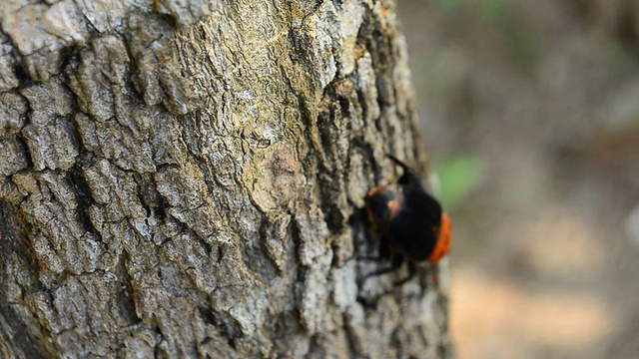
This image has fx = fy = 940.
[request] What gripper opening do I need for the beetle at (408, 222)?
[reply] 1.1 cm
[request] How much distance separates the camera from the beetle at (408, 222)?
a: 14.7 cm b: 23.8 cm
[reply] a: 14.7 cm
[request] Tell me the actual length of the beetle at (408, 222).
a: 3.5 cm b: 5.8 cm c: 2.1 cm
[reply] c: 2.1 cm
